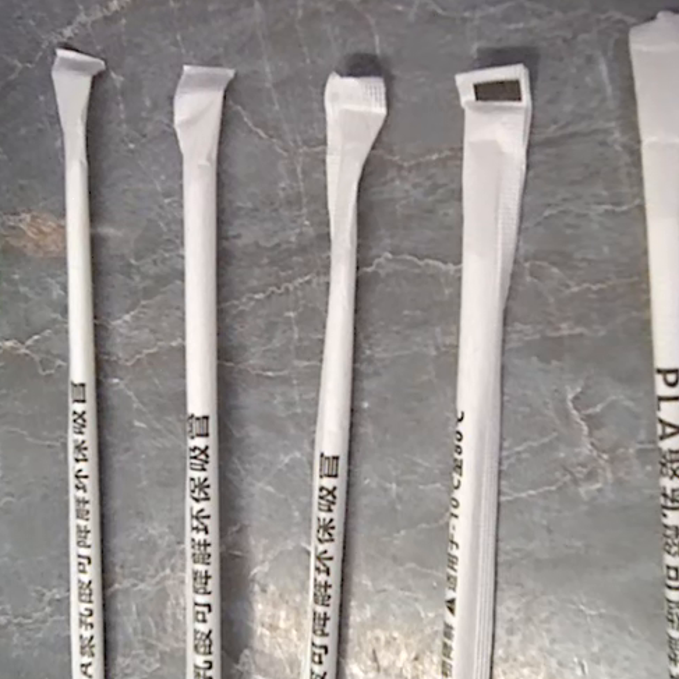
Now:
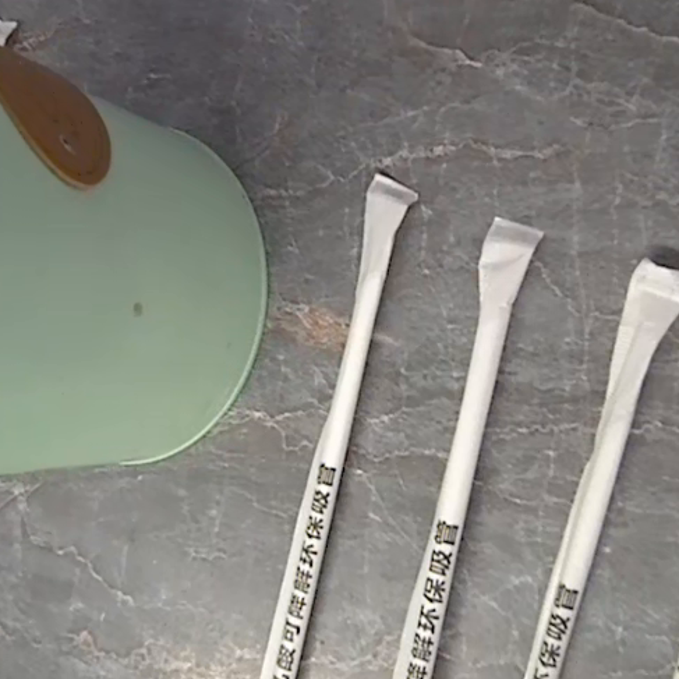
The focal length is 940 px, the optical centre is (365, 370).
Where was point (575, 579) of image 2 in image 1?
[333, 444]
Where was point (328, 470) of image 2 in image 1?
[79, 387]
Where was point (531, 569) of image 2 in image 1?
[298, 443]
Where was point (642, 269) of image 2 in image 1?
[331, 86]
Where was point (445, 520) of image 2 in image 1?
[195, 413]
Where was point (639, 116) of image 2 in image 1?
out of view
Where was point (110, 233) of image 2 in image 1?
out of view
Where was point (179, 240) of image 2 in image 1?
out of view
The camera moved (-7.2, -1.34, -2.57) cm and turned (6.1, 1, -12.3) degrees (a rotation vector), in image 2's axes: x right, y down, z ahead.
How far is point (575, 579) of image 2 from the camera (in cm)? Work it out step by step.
Same point in image 1: (333, 444)
Lens distortion: small, but non-square pixels can throw off triangulation
Estimated depth ≈ 24.6 cm
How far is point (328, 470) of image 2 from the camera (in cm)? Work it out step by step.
Same point in image 1: (79, 387)
Lens distortion: small
With the camera's turn undone = (79, 387) rotated by (-6.1, -1, 12.3) degrees = (52, 423)
Parallax in x = 52 - 328 = -276 px
Pixels from centre = 52 - 365 = -313 px
Depth = (focal length · move right - pixels from centre · move ahead) / parallax = (940 · (-7.2) - (-313) · (-2.57)) / (-276) = (-6768 - 804.41) / (-276) = -7572.41 / (-276) = 27.4 cm
